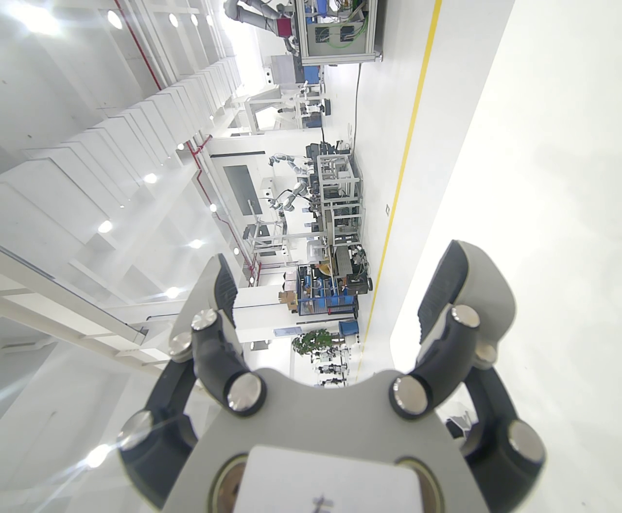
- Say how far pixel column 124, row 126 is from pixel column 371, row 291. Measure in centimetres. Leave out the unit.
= 587.1
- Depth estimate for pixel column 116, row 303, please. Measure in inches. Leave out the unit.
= 236.2
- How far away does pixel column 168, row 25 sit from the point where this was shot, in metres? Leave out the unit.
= 6.156
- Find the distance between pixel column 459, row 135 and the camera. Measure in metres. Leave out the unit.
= 1.332
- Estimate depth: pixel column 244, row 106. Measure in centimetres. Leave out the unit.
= 872.6
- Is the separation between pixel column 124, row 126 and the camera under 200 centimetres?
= Nope
